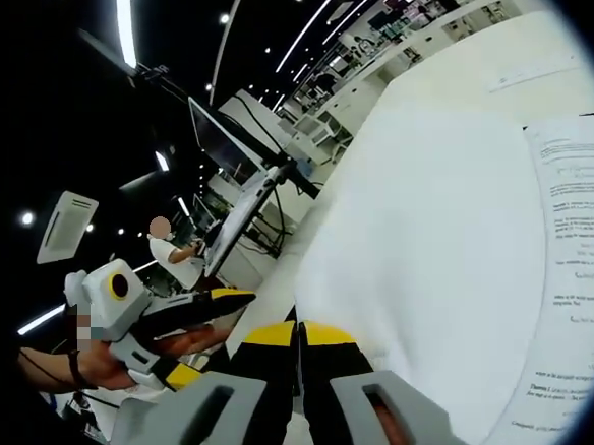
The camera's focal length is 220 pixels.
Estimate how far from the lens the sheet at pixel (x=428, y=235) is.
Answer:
I'd estimate 0.182 m.
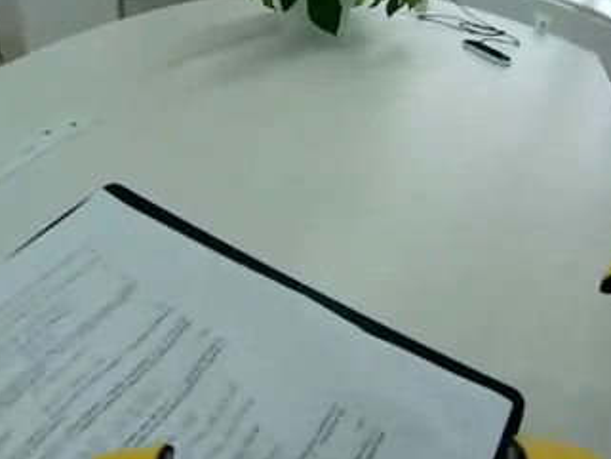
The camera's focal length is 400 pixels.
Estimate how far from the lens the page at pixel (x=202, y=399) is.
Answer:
I'd estimate 0.161 m.
